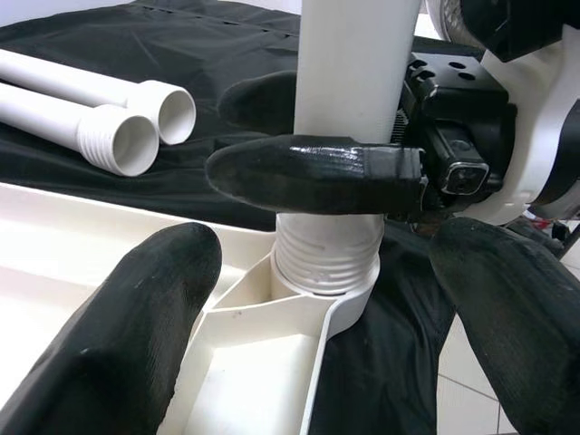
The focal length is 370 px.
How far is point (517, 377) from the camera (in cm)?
6.6
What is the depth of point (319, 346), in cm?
15.0
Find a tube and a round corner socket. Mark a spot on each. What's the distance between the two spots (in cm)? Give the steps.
Tube: pixel (168, 104), depth ≈ 27.8 cm
Round corner socket: pixel (118, 140), depth ≈ 24.6 cm
Offset in the image plane ≈ 4.0 cm
Depth offset = 27.8 - 24.6 = 3.2 cm
Total distance = √(offset in the image plane² + depth offset²) = √(4.0² + 3.2²) = 5.1 cm
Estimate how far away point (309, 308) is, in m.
0.153
